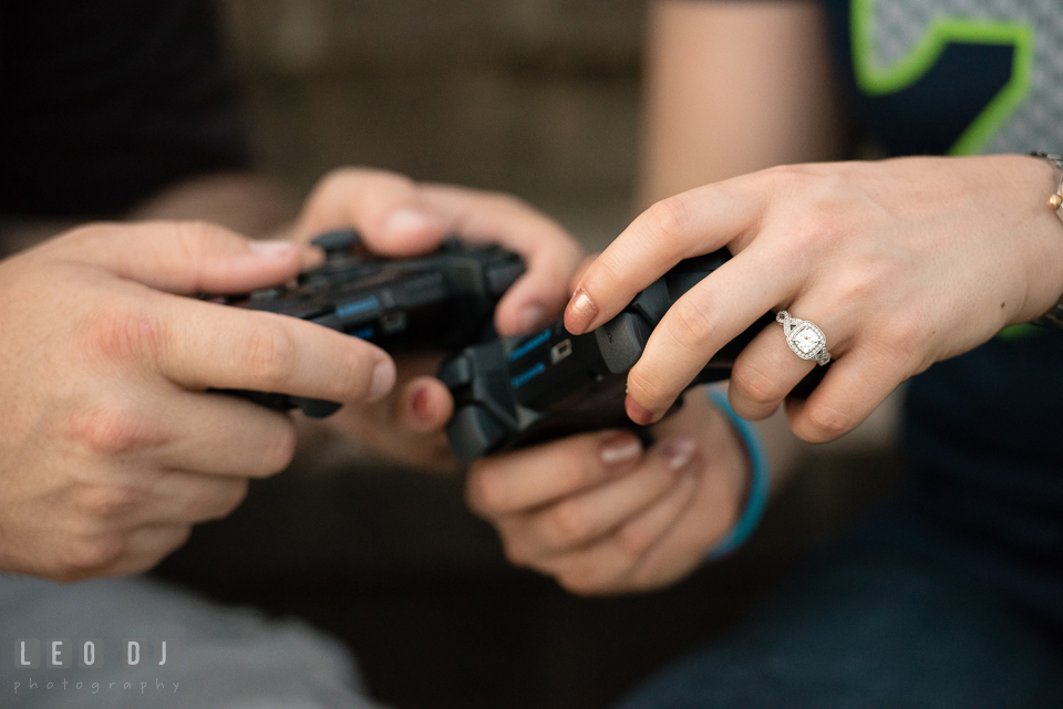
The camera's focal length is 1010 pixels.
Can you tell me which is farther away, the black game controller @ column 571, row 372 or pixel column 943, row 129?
pixel column 943, row 129
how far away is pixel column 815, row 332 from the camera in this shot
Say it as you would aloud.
two hundred sixty-four millimetres
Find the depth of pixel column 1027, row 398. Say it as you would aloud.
four hundred six millimetres
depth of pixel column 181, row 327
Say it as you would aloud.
two hundred eighty-six millimetres
